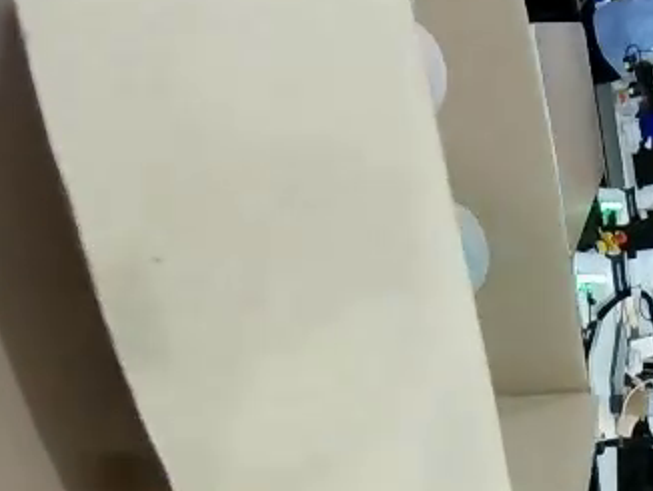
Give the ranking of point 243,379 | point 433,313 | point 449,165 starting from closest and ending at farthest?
point 243,379 → point 433,313 → point 449,165

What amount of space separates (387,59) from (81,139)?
0.103 metres

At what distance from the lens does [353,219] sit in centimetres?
21.6

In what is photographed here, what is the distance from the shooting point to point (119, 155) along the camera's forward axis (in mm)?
170

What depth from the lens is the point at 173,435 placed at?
0.177 m

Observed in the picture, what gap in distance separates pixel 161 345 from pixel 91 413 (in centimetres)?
6.4

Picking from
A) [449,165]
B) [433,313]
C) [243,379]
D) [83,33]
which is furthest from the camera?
[449,165]

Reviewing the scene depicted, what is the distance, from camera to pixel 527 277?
1.636ft

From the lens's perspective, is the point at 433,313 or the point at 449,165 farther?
the point at 449,165

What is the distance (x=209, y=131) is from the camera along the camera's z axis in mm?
186

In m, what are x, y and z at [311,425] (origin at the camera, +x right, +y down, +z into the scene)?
(-0.005, 0.052, 0.206)

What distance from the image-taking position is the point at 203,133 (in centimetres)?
18.5

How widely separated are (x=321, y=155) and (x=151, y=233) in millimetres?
58

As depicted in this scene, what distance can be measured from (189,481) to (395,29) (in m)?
0.150

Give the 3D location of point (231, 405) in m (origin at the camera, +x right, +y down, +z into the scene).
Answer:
(-0.026, 0.042, 0.189)

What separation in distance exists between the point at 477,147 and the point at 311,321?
0.312 metres

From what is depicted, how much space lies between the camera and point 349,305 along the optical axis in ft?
0.706

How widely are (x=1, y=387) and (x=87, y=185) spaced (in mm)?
71

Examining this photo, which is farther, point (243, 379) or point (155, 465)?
point (155, 465)

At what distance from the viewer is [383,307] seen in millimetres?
224

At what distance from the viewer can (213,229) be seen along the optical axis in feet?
0.612

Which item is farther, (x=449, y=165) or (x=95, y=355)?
(x=449, y=165)

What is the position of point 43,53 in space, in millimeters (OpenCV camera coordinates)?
(-66, -45, 157)
